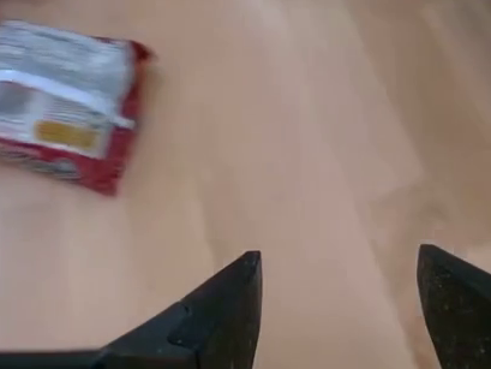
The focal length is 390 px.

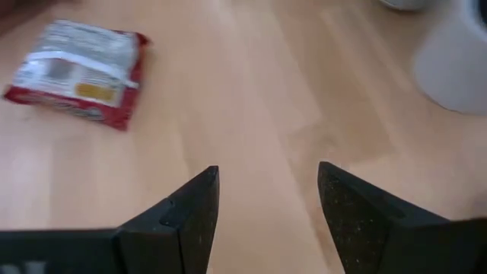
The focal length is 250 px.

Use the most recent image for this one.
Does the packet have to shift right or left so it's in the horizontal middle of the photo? Right
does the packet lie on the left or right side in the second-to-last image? Left
